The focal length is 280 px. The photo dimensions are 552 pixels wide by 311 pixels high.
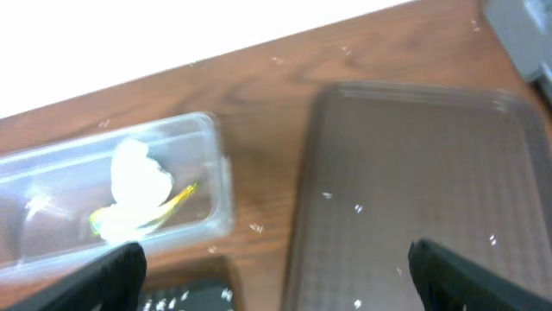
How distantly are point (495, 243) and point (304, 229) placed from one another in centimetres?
22.0

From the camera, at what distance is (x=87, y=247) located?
364mm

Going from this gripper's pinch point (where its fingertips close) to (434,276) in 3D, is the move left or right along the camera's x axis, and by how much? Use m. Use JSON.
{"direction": "right", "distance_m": 0.047}

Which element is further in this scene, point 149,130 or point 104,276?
point 149,130

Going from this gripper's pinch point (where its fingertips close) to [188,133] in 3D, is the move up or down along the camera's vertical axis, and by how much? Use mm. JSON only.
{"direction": "up", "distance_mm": 61}

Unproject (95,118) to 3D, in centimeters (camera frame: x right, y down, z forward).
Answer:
(-30.4, -6.2, 46.1)

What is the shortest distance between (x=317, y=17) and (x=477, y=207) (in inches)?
14.90

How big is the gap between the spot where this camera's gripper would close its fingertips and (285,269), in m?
0.258

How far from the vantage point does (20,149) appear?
450 millimetres

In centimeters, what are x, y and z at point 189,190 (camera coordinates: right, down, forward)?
(-12.2, 4.7, 38.6)

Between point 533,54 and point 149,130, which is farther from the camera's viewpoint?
point 533,54

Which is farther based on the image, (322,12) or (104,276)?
(322,12)

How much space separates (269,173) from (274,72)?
178 millimetres

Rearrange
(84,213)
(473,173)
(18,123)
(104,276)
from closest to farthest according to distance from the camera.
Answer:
(104,276) → (473,173) → (84,213) → (18,123)

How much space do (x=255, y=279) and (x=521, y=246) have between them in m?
0.308

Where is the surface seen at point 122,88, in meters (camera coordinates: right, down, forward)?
(-0.272, -0.118, 0.484)

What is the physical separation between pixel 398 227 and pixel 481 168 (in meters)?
0.140

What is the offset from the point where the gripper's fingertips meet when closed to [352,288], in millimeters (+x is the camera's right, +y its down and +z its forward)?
(85, 115, 220)

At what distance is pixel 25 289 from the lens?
0.350 metres

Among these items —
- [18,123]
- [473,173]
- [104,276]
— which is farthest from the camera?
[18,123]

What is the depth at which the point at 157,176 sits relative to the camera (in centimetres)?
38.4

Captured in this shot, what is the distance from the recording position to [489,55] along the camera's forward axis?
0.437 meters

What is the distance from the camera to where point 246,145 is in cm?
41.0

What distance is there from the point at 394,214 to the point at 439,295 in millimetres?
282

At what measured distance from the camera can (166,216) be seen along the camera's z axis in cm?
37.1

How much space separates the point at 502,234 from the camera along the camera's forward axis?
32.4 centimetres

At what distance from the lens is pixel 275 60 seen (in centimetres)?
47.4
